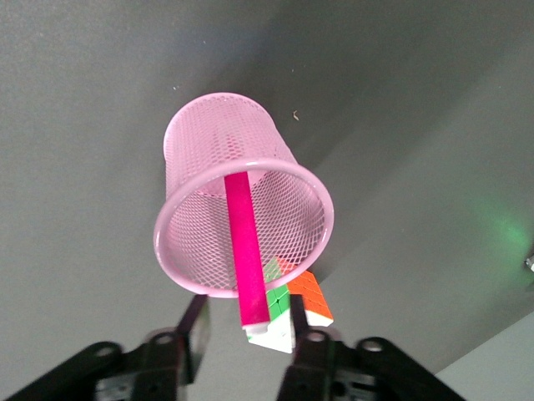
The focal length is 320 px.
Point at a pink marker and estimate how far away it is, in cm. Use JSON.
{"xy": [254, 317], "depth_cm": 15.1}
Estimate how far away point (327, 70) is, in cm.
21.7
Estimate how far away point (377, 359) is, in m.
0.102
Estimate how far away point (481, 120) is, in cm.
27.7
